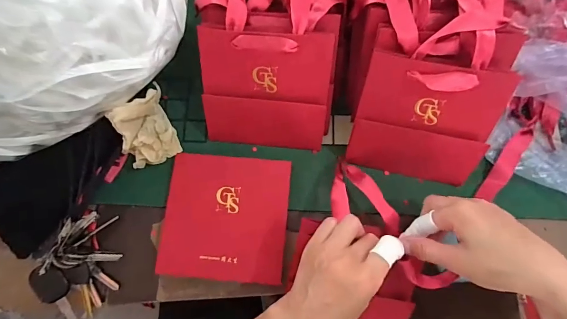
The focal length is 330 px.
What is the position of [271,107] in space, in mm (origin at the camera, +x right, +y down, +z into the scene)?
(-13, -60, 383)

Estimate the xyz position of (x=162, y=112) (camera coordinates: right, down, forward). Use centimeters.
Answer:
(-15.4, -6.0, 42.5)

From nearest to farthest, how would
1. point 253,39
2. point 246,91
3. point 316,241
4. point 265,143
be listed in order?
1. point 316,241
2. point 253,39
3. point 246,91
4. point 265,143

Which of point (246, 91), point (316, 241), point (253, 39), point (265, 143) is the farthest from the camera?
point (265, 143)

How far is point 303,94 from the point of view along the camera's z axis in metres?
0.37

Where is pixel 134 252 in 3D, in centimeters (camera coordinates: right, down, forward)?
(-17.6, 11.0, 39.3)

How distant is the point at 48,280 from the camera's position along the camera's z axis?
14.45 inches

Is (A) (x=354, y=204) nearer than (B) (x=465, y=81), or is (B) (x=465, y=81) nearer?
(B) (x=465, y=81)

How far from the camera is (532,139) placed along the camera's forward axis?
401 mm

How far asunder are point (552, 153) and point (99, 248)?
1.784 feet

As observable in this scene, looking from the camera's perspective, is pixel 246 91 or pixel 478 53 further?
pixel 246 91

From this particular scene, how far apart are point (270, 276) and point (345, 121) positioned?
0.21 meters

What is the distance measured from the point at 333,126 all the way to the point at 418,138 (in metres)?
0.10

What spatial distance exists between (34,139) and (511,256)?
46.7 cm

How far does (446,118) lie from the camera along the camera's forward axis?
348mm

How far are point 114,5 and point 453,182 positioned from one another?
0.40m

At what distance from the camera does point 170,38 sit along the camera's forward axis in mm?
332

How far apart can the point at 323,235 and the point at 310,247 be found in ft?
0.05

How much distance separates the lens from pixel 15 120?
0.33 meters

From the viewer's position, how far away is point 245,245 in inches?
14.89

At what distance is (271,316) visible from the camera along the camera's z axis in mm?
302

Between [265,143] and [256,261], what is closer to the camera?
[256,261]

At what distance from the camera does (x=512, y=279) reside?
10.16 inches
